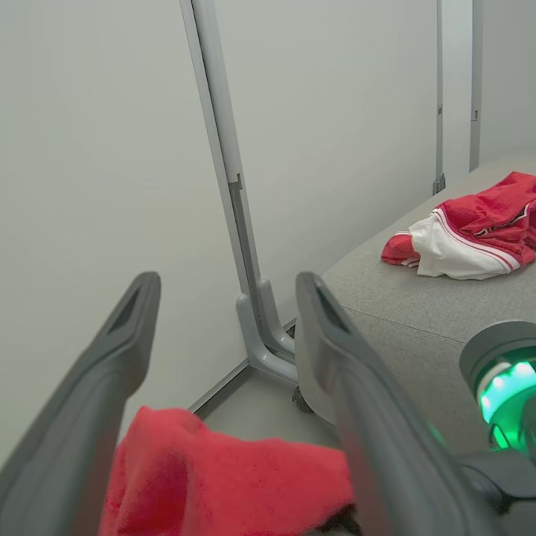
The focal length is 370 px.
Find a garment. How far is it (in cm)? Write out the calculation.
Pixel: (475, 240)
Edge pixels: (458, 198), (492, 275)
Span in pixels = √((492 − 458)² + (275 − 198)²) = 84 px
Actual span ≈ 11.1 cm
Depth = focal length × actual span / span in pixels = 370 × 11.1 / 84 = 48.9 cm
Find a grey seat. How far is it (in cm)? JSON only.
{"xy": [419, 315], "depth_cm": 45.9}
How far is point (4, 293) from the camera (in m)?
0.489
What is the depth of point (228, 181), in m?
0.742
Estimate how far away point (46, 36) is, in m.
0.480
